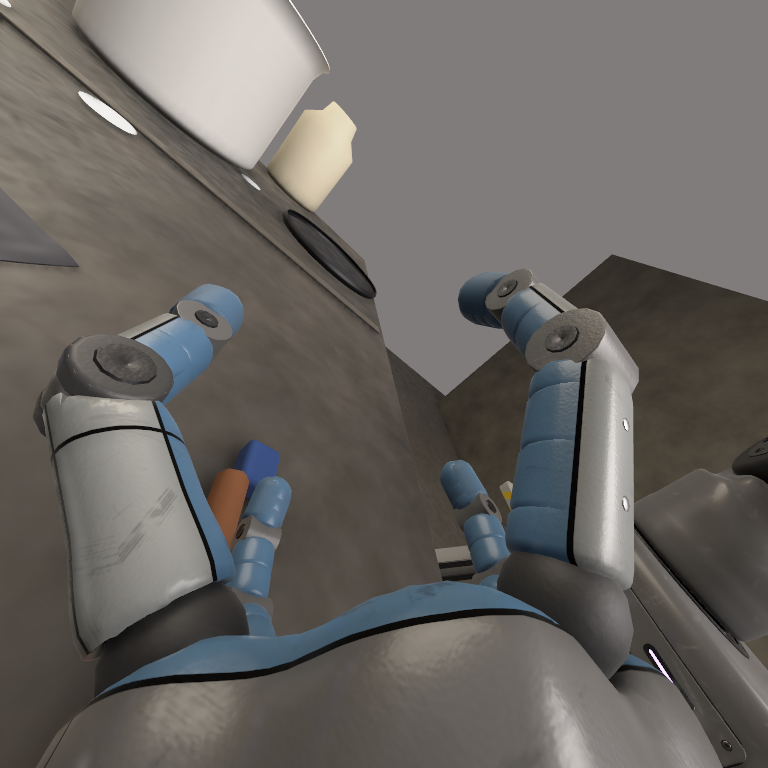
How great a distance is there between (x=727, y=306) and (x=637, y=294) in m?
0.601

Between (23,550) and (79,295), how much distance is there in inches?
6.70

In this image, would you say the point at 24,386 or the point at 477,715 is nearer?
the point at 477,715

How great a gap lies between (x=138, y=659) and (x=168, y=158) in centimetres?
69.6

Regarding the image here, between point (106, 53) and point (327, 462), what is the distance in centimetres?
86.2

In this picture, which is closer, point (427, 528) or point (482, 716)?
point (482, 716)

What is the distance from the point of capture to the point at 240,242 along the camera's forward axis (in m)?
0.501

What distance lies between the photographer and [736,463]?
328 mm

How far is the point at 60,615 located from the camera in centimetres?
12.0

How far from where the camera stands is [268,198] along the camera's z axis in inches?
33.64

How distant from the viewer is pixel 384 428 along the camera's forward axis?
422 mm

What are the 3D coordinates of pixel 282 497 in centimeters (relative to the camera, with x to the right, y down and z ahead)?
(-4.2, 4.7, 13.7)

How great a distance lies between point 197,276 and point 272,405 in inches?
6.77

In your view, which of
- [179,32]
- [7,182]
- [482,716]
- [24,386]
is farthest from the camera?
[179,32]

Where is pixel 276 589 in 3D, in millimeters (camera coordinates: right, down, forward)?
(-59, 113, 183)

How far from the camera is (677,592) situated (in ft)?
0.831

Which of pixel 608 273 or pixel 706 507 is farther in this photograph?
pixel 608 273

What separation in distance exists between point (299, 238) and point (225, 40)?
0.348m

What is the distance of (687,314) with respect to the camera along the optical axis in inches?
88.49

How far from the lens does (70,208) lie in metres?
0.275

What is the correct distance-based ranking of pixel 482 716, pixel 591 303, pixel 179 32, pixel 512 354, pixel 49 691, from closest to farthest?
pixel 482 716
pixel 49 691
pixel 179 32
pixel 591 303
pixel 512 354

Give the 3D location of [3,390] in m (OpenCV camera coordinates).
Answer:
(-0.177, 0.003, 0.155)

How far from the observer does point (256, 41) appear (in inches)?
24.76
